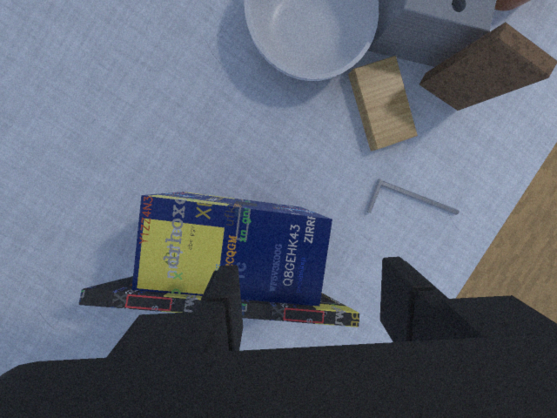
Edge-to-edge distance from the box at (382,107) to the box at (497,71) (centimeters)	1.9
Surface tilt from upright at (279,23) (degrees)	90
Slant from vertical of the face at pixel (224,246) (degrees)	90
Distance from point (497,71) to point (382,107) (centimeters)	7.0
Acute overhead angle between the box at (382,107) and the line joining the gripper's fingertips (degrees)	74
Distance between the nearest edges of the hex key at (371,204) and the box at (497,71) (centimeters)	7.6
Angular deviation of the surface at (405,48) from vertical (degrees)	0
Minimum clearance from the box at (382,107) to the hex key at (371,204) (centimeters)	2.3
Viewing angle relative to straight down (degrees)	8
